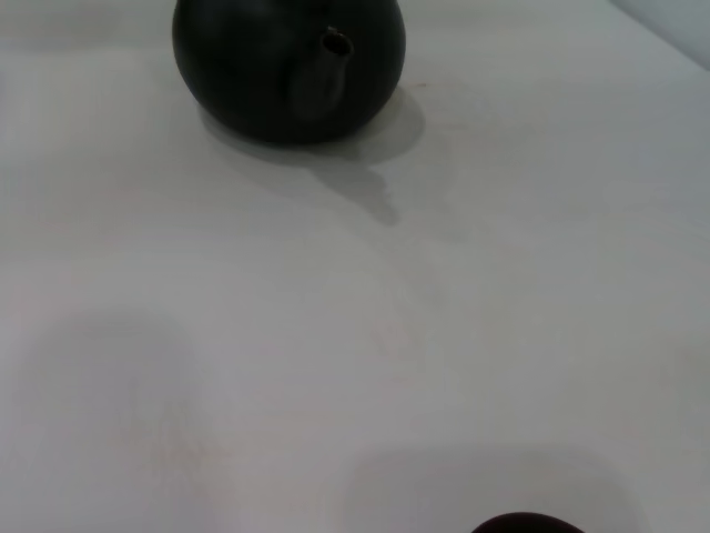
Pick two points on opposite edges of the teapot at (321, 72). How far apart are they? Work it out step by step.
Actual span: about 12.3 cm
Opposite edges: (180, 72), (401, 72)
Span in pixels = 401 - 180 = 221 px
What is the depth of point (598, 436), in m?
0.263
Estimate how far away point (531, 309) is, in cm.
31.2
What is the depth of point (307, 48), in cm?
32.6
